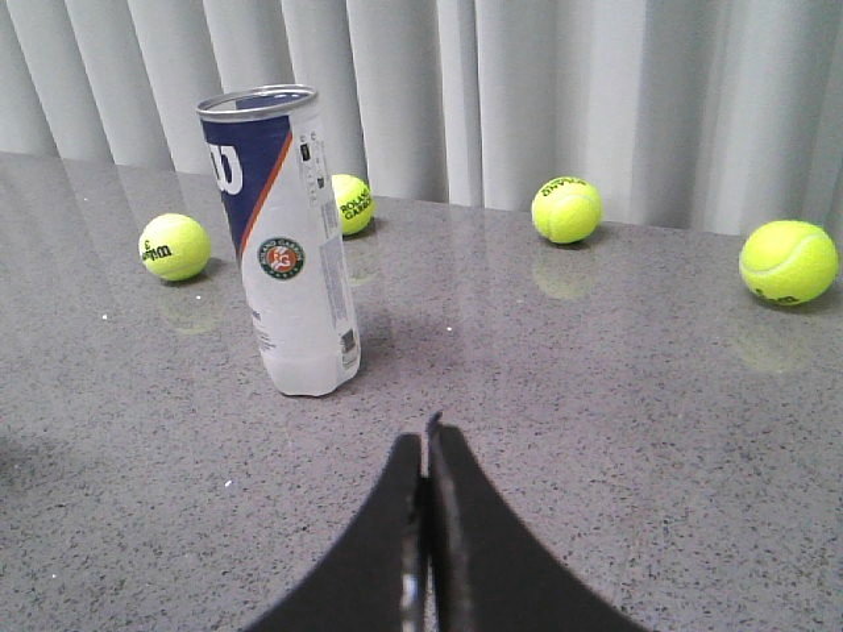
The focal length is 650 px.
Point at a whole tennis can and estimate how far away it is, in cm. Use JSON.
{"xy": [261, 131], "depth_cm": 36.7}
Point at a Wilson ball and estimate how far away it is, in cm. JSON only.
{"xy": [567, 207], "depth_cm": 63.7}
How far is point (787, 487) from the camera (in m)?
0.365
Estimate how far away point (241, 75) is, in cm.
89.4
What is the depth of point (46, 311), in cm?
64.5
